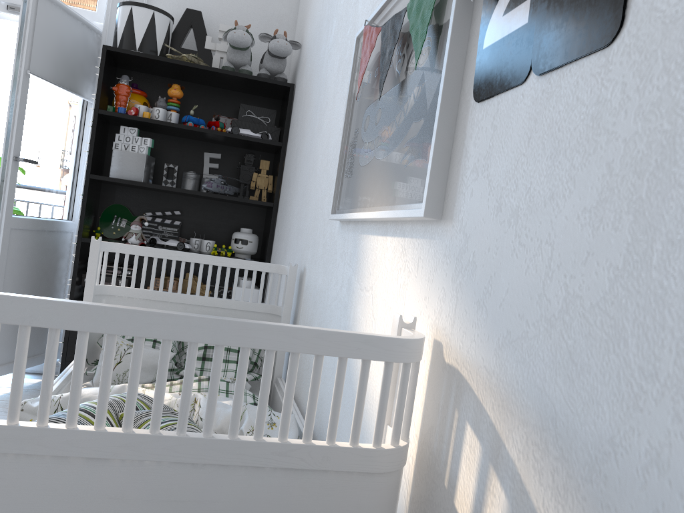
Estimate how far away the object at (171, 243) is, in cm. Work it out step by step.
Edges: (145, 241), (191, 247)
True size ~ 23.3 cm
Size in the image = sqrt((191 - 145)**2 + (247 - 241)**2) = 46 px
Focal length ~ 590 px
Distance from the camera = focal length * true size / size in the image = 590 * 23.3 / 46 = 298.8 cm
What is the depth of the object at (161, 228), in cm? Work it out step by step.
Edges: (141, 228), (180, 228)
True size ~ 20.7 cm
Size in the image = 180 - 141 = 39 px
Distance from the camera = focal length * true size / size in the image = 590 * 20.7 / 39 = 313.2 cm
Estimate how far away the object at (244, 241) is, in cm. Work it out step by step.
Edges: (245, 227), (245, 259)
True size ~ 16.7 cm
Size in the image = 259 - 227 = 32 px
Distance from the camera = focal length * true size / size in the image = 590 * 16.7 / 32 = 307.9 cm
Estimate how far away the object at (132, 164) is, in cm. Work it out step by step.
Edges: (111, 162), (154, 169)
True size ~ 21.5 cm
Size in the image = sqrt((154 - 111)**2 + (169 - 162)**2) = 44 px
Distance from the camera = focal length * true size / size in the image = 590 * 21.5 / 44 = 288.3 cm
